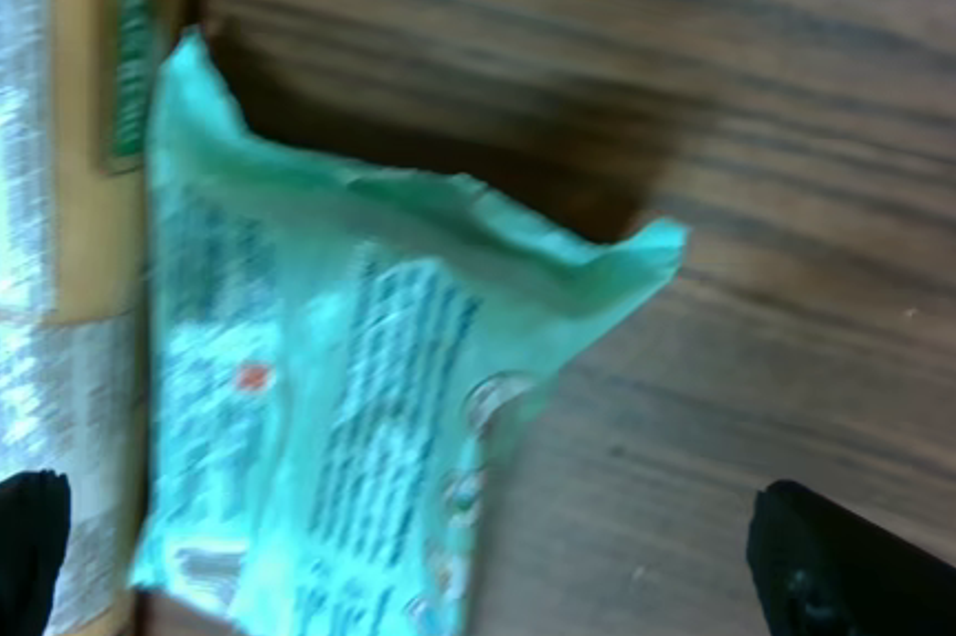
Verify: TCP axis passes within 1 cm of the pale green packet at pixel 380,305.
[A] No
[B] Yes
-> A
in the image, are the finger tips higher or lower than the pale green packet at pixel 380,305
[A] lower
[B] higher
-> A
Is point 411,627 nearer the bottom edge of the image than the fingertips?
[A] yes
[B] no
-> A
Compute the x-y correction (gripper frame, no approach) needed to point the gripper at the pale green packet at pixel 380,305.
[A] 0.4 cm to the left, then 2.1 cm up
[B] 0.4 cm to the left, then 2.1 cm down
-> A
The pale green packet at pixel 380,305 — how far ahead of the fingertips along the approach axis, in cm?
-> 1.8 cm
